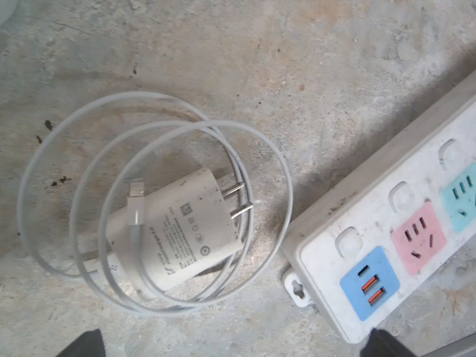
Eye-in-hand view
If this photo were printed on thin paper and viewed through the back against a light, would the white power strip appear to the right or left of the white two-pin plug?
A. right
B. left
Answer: B. left
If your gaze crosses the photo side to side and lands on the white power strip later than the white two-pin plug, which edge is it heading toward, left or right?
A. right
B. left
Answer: A. right
